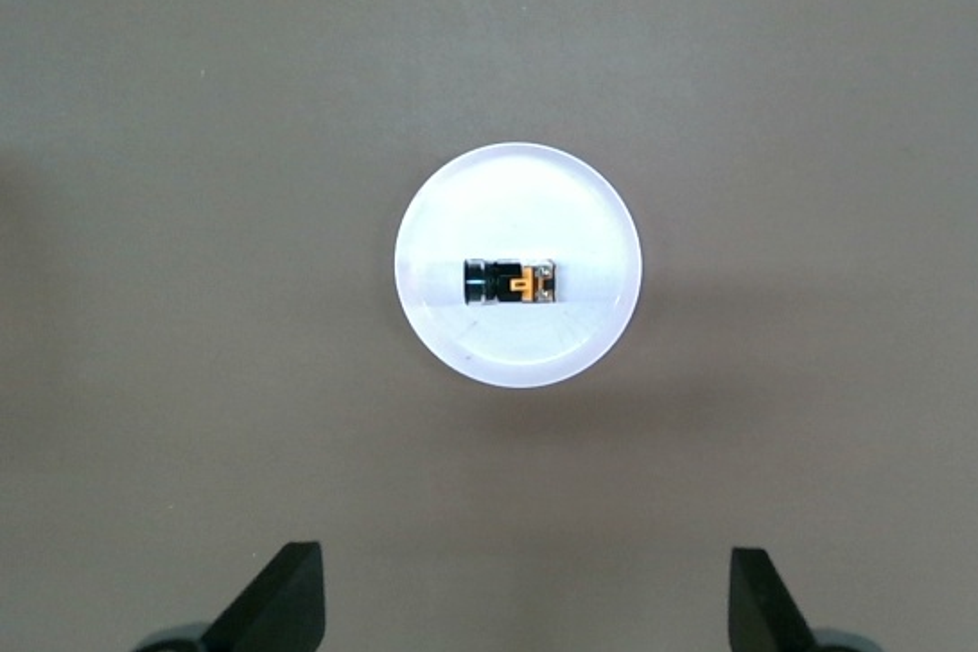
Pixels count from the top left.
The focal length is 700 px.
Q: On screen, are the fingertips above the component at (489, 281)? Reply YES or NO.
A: NO
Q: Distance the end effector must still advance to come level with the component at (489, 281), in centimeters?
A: 35.6 cm
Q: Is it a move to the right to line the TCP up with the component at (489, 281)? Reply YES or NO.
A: NO
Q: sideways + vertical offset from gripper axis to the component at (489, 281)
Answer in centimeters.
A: 5.2 cm left, 4.1 cm up
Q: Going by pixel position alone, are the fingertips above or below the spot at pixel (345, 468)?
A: below
